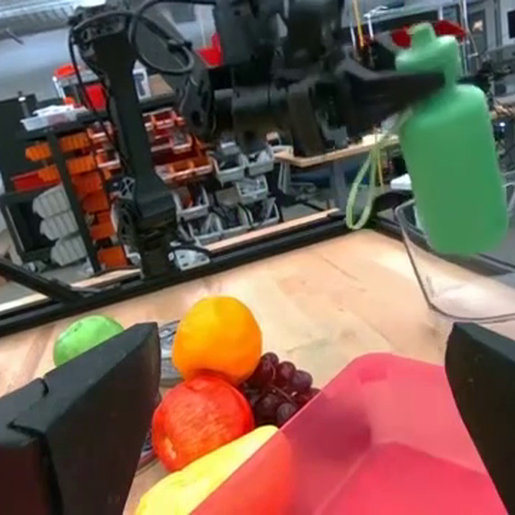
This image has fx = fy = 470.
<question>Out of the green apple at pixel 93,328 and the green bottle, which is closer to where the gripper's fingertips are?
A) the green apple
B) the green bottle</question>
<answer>B</answer>
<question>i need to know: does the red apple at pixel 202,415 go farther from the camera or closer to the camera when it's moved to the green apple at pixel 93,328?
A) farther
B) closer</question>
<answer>A</answer>
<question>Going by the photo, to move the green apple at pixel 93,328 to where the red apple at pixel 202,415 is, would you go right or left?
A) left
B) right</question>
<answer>B</answer>
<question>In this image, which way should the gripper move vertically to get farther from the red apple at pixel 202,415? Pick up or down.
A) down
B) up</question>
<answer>B</answer>
